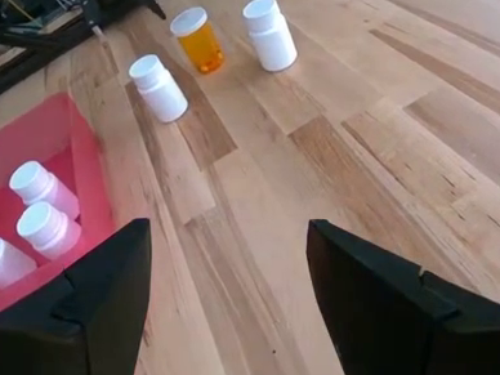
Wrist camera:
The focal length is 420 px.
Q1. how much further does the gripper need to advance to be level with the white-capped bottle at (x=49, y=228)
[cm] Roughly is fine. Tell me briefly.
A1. 22 cm from the fingertips.

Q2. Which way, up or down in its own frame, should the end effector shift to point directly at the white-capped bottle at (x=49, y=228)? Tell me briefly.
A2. Shift down.

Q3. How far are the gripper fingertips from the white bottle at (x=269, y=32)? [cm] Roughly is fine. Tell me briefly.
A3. About 36 cm.

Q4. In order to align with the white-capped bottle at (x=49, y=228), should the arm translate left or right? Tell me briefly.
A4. For the white-capped bottle at (x=49, y=228), it's left.

